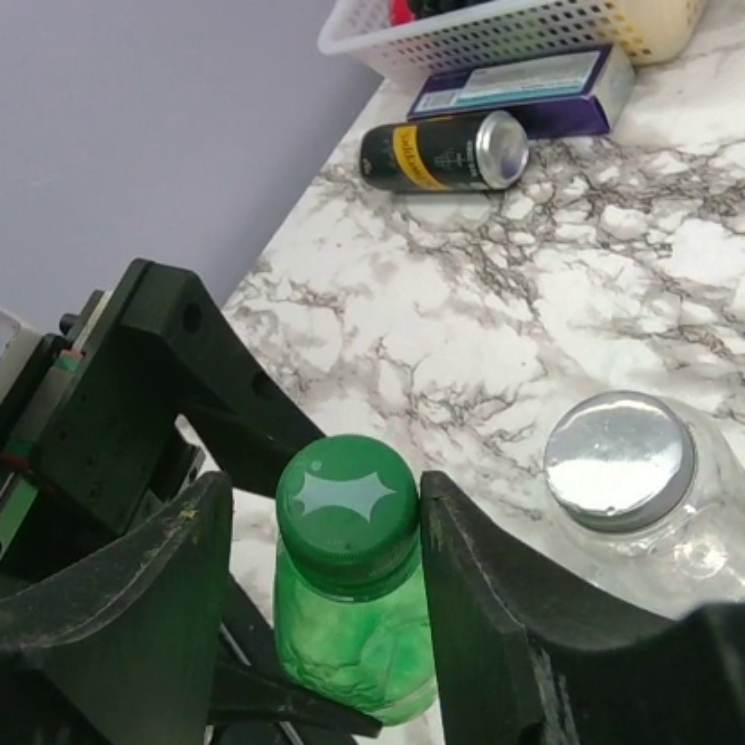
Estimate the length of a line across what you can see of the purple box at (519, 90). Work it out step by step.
True span: about 5.3 cm
Edge pixels: (515, 64), (527, 131)
Span in the image = sqrt((527 - 515)^2 + (131 - 64)^2) = 68 px
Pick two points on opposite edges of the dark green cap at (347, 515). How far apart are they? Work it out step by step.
True span: about 3.2 cm
Edge pixels: (347, 435), (347, 590)
Span in the image = 590 - 435 = 155 px
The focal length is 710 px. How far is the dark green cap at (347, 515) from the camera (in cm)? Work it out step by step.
Depth = focal length * true span / span in the image = 710 * 3.2 / 155 = 14.7 cm
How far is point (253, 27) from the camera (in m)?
0.700
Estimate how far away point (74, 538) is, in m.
0.189
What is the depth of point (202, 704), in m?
0.120
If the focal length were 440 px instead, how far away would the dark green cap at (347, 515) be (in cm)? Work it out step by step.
Depth = focal length * true span / span in the image = 440 * 3.2 / 155 = 9.1 cm
